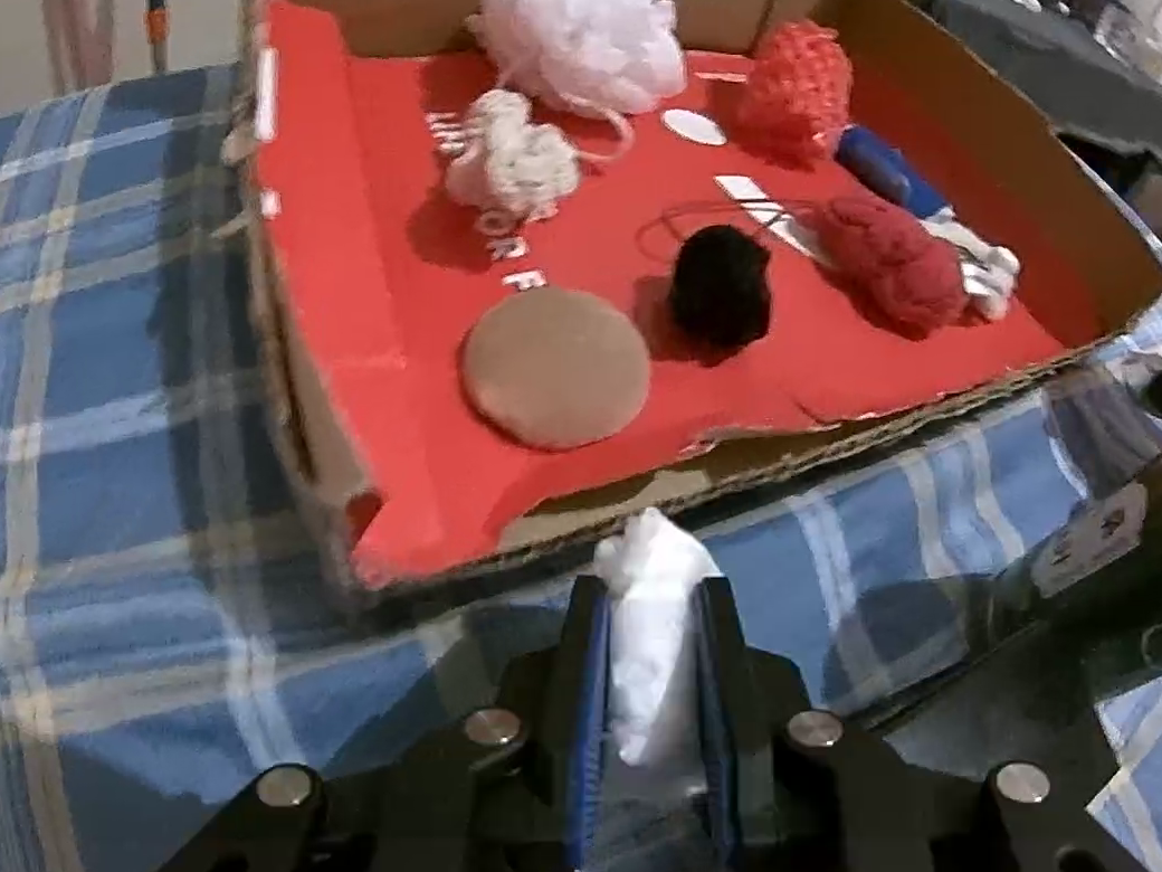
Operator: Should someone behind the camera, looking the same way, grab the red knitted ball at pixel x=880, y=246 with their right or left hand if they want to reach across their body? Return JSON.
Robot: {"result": "left"}
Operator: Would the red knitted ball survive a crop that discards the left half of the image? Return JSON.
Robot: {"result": "yes"}
